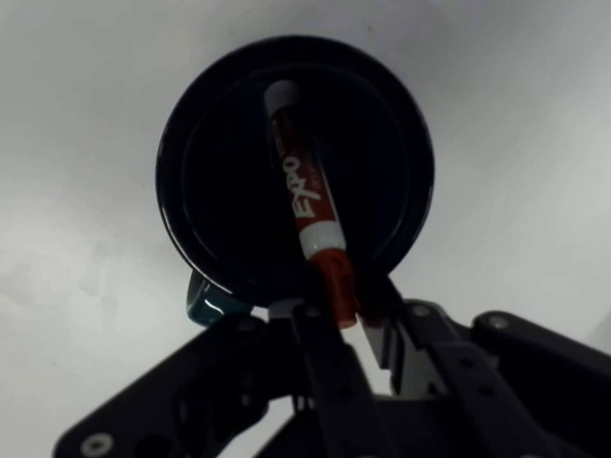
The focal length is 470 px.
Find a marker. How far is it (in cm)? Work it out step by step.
Location: (321, 236)
Opposite edges: (292, 210), (332, 198)
Apparent size = sqrt((332 - 292)^2 + (210 - 198)^2) = 42 px
Real size ≈ 1.5 cm
Depth = focal length * real size / apparent size = 470 * 1.5 / 42 = 16.8 cm
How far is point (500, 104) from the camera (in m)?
0.26
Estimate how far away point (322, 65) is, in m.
0.15
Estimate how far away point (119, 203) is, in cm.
26.1
